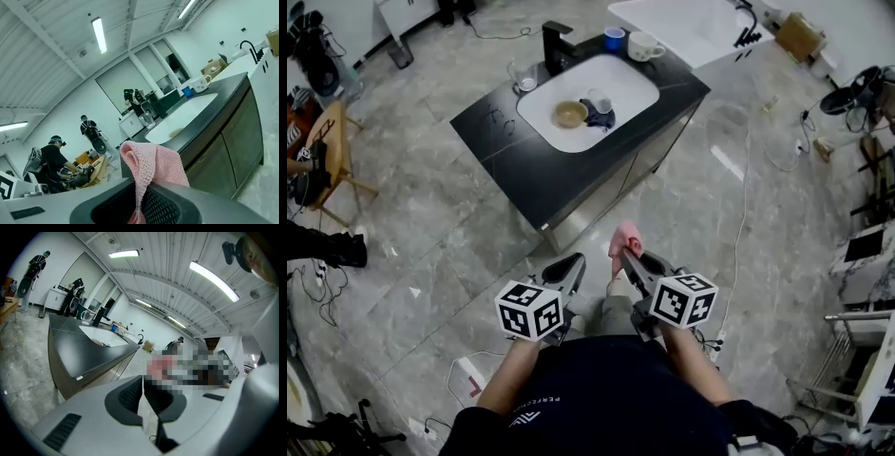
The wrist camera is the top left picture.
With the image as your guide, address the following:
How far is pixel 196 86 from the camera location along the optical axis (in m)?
0.64

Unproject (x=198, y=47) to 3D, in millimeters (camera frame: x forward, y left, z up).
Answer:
(4253, -2772, 3097)

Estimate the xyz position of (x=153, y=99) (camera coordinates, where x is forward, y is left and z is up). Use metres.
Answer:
(0.721, -0.098, 0.085)

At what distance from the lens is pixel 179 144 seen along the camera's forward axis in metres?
0.32

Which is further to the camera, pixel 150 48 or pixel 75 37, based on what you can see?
pixel 150 48

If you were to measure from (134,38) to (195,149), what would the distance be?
4.36 m

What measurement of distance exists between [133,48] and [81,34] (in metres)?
2.48

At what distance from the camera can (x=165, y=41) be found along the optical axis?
432.4cm

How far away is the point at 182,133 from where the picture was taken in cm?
37.1

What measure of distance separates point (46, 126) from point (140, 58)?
4587 mm

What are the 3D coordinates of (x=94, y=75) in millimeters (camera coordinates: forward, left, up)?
(3705, 1667, 1398)

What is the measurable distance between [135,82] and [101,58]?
4.992 feet

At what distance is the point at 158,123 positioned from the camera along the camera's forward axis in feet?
2.26

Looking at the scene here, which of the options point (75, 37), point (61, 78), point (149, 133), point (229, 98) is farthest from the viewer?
point (61, 78)

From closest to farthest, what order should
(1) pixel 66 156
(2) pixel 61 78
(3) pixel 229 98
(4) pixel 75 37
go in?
(3) pixel 229 98, (4) pixel 75 37, (2) pixel 61 78, (1) pixel 66 156

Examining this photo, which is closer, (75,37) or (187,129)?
(187,129)

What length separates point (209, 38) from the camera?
3.57m

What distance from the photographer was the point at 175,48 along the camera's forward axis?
4230mm

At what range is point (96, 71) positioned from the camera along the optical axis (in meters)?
3.68

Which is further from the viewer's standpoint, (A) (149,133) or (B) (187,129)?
(A) (149,133)

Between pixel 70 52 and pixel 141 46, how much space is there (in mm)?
2909

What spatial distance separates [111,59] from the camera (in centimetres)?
359.2

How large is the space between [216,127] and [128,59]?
4.37 m
